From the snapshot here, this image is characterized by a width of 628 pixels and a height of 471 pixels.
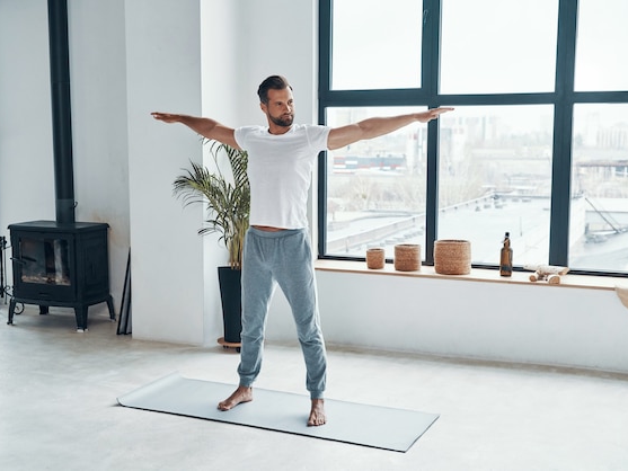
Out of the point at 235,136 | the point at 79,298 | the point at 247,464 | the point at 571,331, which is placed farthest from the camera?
the point at 79,298

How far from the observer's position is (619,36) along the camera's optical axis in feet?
16.4

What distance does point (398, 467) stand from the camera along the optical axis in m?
3.41

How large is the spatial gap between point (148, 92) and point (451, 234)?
7.37 ft

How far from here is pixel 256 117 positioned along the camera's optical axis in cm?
568

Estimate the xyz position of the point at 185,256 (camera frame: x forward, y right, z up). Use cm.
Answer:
(547, -86, -14)

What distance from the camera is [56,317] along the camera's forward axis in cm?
635

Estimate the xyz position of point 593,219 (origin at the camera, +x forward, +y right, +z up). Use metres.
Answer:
(5.15, 1.75, 0.10)

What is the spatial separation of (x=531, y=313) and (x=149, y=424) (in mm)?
2438

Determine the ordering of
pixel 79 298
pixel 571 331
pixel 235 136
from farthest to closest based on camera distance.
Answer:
pixel 79 298, pixel 571 331, pixel 235 136

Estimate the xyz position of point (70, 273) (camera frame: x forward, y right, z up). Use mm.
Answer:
(5879, -1752, -272)

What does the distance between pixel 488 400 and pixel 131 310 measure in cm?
270

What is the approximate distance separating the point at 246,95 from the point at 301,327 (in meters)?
2.33

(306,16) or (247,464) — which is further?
(306,16)

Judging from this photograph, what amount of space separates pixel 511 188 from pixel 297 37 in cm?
176

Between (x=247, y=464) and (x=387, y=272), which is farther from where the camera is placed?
(x=387, y=272)

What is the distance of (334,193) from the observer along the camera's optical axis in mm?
5775

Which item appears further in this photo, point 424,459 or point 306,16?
point 306,16

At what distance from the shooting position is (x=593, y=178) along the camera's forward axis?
5129mm

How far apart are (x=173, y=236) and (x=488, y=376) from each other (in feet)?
7.38

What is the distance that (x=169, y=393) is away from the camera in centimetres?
439

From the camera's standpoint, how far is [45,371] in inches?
190

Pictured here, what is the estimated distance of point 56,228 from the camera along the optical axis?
5.89m
